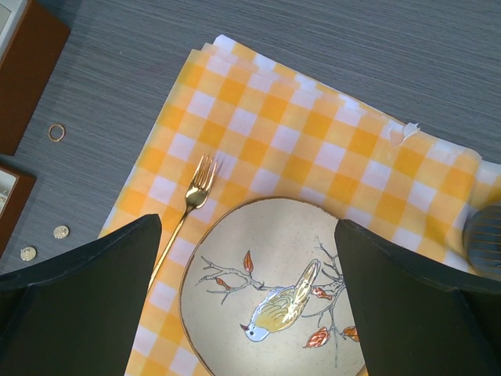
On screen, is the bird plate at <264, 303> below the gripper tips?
yes
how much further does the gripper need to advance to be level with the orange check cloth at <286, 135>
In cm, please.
17.1
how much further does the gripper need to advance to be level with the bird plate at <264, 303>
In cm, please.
2.6
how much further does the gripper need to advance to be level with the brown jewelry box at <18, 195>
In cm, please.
13.4
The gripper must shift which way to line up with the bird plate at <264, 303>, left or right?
right
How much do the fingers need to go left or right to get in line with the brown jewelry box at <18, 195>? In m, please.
left: 0.267
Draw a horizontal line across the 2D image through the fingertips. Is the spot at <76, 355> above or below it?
below
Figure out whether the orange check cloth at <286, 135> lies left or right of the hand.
right
